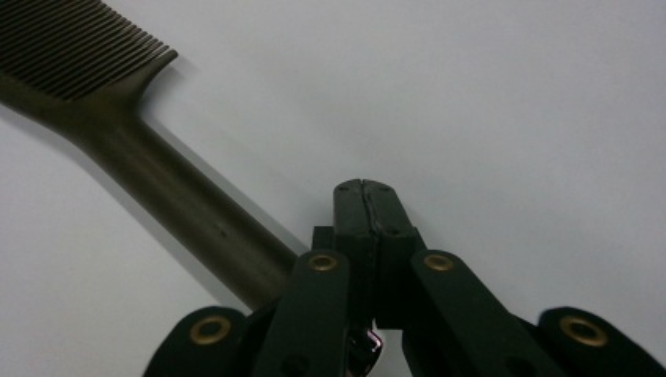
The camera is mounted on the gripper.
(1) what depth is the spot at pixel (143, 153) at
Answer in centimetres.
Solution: 9.1cm
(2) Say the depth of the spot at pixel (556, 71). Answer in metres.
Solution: 0.148m
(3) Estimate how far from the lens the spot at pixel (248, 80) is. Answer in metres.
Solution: 0.128m
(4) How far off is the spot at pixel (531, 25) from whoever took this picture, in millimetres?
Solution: 155mm
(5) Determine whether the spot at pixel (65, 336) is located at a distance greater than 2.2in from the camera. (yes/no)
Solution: yes
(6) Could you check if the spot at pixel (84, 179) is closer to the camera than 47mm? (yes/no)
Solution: no
